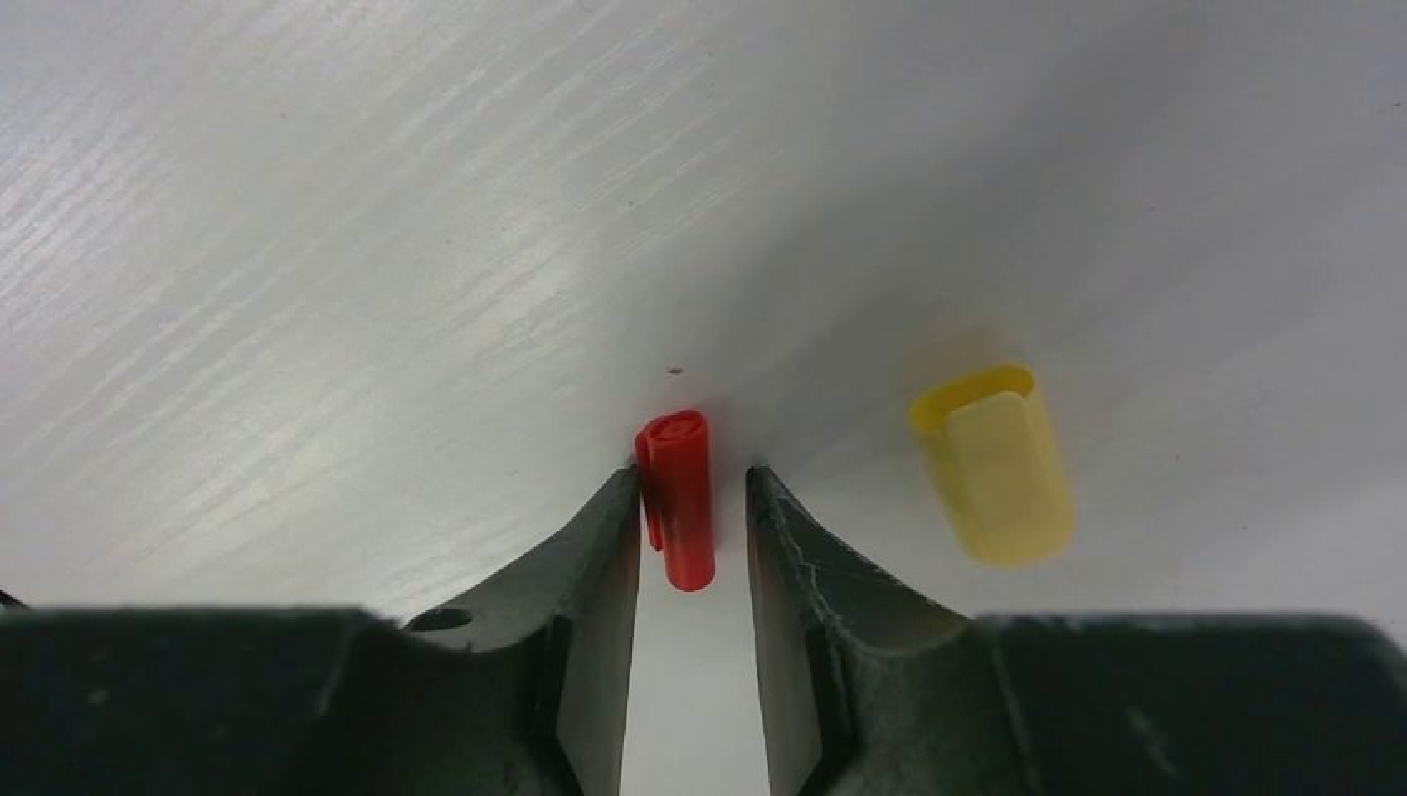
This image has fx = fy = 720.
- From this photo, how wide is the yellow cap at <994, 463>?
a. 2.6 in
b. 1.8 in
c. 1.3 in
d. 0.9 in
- d
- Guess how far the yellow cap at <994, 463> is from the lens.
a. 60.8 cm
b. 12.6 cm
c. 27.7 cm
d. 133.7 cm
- b
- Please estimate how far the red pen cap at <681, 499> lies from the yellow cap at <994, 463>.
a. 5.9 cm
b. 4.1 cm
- a
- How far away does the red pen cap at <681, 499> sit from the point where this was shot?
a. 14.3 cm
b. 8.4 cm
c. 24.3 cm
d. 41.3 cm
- a
